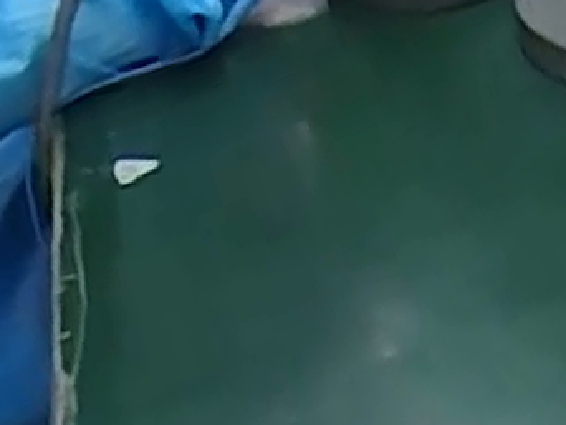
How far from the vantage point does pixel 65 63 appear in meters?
0.561

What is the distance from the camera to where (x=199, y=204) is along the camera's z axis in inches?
24.21

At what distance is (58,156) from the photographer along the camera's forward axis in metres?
0.566

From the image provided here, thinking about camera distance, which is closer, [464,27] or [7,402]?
[464,27]

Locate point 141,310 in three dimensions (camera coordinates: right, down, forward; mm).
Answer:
(-72, 49, 638)

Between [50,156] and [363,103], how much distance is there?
5.81 inches

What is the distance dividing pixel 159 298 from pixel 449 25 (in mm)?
205

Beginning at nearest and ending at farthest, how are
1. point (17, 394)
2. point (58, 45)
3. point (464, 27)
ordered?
point (58, 45) < point (464, 27) < point (17, 394)

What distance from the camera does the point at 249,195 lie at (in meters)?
0.609

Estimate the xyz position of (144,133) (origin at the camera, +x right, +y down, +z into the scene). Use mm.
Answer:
(-67, -39, 597)

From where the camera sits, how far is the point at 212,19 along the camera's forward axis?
57.5cm

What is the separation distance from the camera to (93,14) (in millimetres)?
561

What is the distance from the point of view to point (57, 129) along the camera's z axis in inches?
22.57

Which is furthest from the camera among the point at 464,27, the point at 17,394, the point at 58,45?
the point at 17,394

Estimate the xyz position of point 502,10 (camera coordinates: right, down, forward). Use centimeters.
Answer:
(10.9, -10.0, 58.4)

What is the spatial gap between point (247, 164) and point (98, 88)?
0.081m

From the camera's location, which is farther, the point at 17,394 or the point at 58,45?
the point at 17,394

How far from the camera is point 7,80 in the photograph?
0.544 metres

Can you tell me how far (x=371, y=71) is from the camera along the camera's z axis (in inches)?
23.14

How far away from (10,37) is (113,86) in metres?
0.060

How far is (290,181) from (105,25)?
4.81 inches

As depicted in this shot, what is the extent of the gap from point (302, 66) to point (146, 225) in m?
0.112
